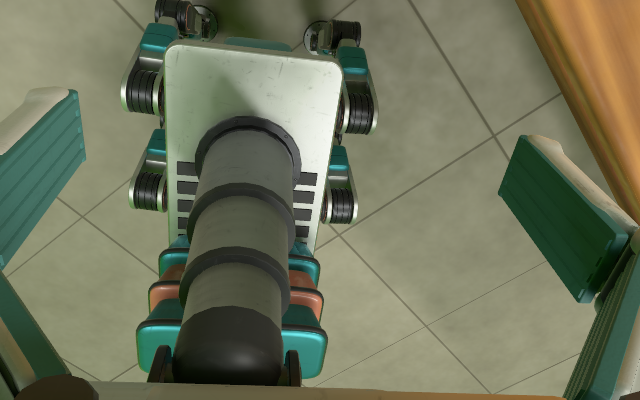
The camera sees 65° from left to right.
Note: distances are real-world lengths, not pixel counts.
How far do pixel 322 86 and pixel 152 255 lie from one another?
1.12 m

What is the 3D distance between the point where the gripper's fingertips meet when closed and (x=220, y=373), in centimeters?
39.3

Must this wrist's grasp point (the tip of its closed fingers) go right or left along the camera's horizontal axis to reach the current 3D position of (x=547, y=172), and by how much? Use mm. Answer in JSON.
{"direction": "right", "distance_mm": 75}

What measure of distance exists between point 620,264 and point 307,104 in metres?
0.78

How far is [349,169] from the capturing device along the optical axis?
1.15 m

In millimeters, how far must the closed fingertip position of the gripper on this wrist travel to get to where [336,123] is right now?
810

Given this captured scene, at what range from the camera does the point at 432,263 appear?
184.9cm

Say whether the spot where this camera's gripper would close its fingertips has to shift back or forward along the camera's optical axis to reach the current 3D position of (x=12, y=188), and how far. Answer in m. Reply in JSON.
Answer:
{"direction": "back", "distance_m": 0.051}

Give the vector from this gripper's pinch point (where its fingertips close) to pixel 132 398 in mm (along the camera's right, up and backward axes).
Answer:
(-147, -179, -236)

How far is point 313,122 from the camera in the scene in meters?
0.91

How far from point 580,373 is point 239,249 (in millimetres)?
540

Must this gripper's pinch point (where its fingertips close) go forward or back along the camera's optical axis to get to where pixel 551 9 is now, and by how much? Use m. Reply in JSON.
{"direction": "forward", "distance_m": 0.341}

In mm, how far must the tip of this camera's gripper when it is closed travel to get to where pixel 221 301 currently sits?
422

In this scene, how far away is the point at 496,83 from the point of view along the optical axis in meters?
1.48

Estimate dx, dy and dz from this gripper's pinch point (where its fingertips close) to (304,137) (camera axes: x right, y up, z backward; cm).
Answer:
(-2.4, 9.5, -74.9)

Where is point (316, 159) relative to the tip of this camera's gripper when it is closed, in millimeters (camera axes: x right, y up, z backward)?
(-2, 57, -775)

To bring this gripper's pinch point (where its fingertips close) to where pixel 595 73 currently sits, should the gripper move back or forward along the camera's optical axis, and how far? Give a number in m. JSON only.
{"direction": "forward", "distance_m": 0.378}

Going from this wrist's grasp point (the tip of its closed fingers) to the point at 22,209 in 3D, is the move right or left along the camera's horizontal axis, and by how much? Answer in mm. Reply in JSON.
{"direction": "left", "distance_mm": 69}

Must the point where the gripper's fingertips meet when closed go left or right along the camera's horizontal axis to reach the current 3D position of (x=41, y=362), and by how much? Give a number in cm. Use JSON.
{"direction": "left", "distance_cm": 3.6}

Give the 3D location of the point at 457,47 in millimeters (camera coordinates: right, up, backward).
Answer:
(386, 428, -1414)
